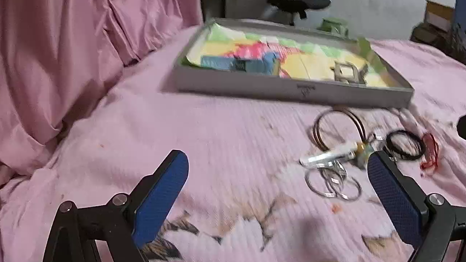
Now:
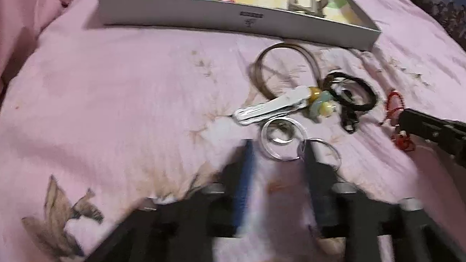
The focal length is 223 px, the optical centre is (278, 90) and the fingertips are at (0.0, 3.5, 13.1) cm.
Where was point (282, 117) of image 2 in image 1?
[336, 164]
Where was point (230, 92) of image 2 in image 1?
[296, 147]
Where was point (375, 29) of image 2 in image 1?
[410, 89]
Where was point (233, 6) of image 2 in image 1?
[290, 81]
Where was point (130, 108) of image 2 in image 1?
[218, 157]
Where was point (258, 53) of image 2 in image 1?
[314, 118]
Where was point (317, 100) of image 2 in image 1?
[363, 153]
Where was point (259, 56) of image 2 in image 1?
[316, 121]
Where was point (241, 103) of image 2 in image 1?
[305, 154]
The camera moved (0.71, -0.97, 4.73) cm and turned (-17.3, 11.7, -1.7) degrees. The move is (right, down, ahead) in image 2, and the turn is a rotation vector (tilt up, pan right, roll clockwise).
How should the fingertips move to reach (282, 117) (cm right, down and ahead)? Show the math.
In image 1: (336, 164)
Lens distortion: too large to triangulate
Depth by eye ~ 14.5 cm
Right of the camera = (x - centre x) * depth / focal length = (282 - 278) * 14.5 / 223 = 0.3 cm
Down from the camera = (y - centre y) * depth / focal length = (117 - 90) * 14.5 / 223 = 1.8 cm
From the fingertips = (right, down, depth) - fingertips = (0.3, 1.8, 14.5) - (0.0, 3.5, 13.1) = (0.3, -1.7, 1.4) cm
If I closed now, would that point be between the fingertips? no
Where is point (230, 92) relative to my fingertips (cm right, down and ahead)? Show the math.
In image 1: (296, 147)
Lens distortion: too large to triangulate
Depth by eye ~ 15.0 cm
Right of the camera = (x - centre x) * depth / focal length = (230 - 278) * 15.0 / 223 = -3.2 cm
Down from the camera = (y - centre y) * depth / focal length = (92 - 90) * 15.0 / 223 = 0.1 cm
From the fingertips = (right, down, depth) - fingertips = (-3.2, 0.1, 15.0) - (0.0, 3.5, 13.1) = (-3.2, -3.4, 1.9) cm
If I closed now, would that point be between the fingertips? no
